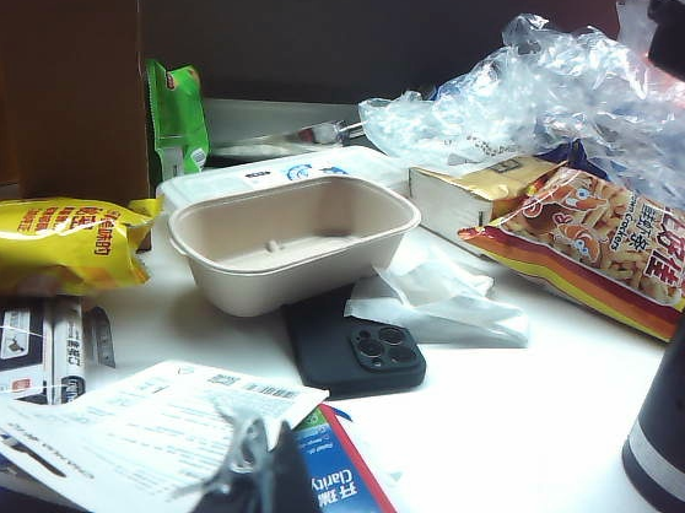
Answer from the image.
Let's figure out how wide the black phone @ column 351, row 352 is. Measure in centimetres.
About 7.9 cm across.
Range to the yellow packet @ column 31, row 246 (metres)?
I'd say 0.330 m.
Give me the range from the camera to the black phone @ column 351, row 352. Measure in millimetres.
Maybe 355 mm.
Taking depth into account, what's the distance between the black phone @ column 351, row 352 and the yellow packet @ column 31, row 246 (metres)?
Just about 0.204 m.
